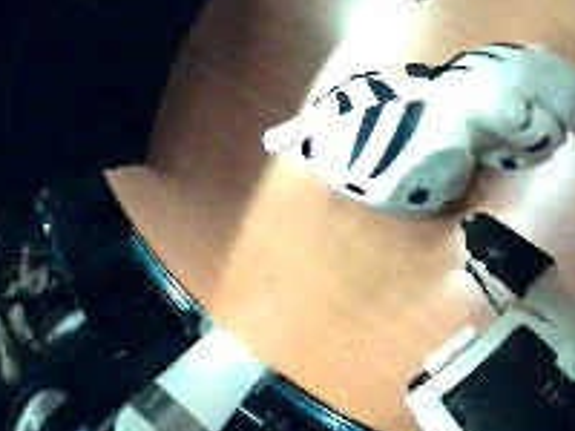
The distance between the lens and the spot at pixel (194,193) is 0.191 m.
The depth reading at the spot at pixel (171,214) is 0.221 m.
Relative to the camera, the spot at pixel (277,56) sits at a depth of 0.123 m.
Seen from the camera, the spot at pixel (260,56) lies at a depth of 0.129 m.
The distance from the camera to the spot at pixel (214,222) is 0.184 m.
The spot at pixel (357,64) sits 0.099 m from the camera.
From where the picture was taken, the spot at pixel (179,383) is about 0.195 m away.
